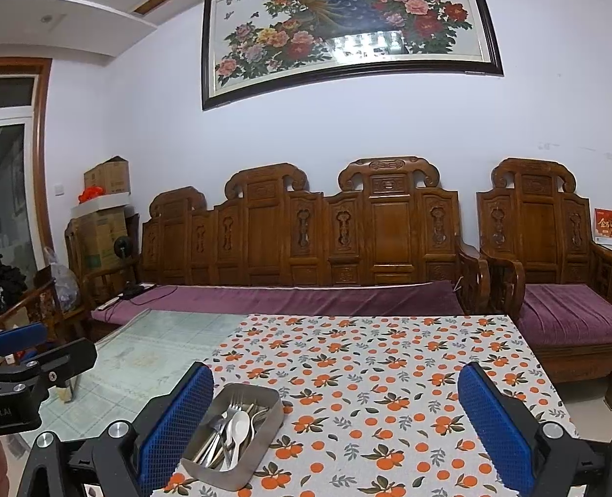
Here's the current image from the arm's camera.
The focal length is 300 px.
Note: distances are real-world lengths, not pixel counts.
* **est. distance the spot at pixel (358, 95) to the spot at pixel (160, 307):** 1.56 meters
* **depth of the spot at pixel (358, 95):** 1.48 meters
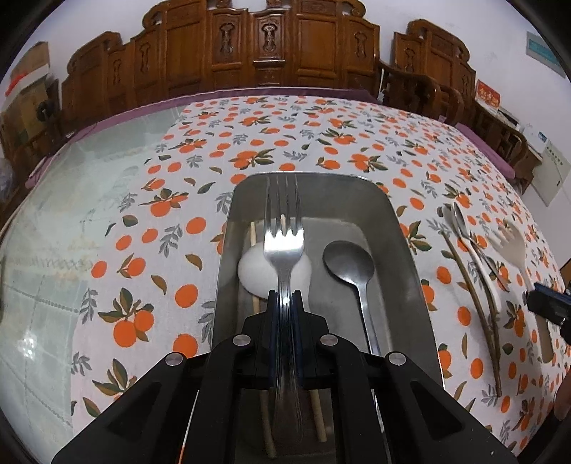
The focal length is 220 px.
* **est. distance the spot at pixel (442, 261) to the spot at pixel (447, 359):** 0.10 meters
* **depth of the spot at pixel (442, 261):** 0.19 meters
